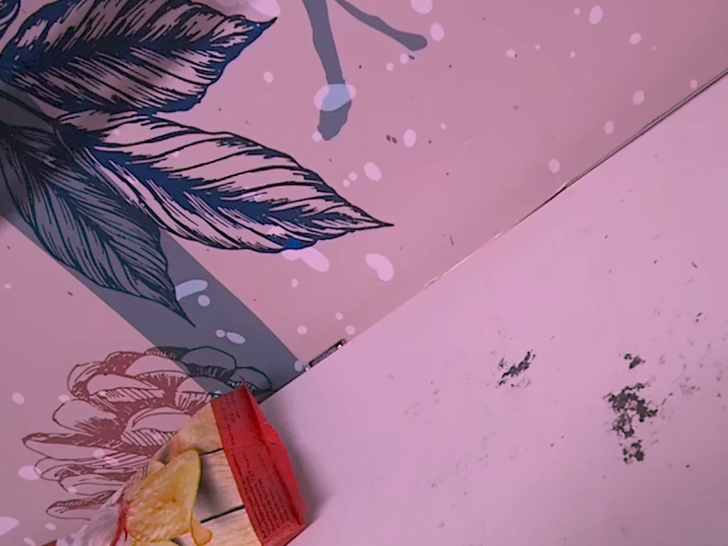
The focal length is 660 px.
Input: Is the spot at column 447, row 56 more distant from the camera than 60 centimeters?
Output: no
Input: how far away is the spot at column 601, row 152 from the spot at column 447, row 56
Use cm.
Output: roughly 14 centimeters
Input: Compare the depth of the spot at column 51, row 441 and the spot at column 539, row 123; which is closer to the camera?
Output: the spot at column 539, row 123
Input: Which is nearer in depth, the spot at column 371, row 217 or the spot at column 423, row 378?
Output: the spot at column 423, row 378
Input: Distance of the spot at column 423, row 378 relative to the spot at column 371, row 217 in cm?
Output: roughly 15 centimeters
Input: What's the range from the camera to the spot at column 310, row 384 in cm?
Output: roughly 55 centimeters
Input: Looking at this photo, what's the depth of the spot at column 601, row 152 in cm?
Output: roughly 52 centimeters
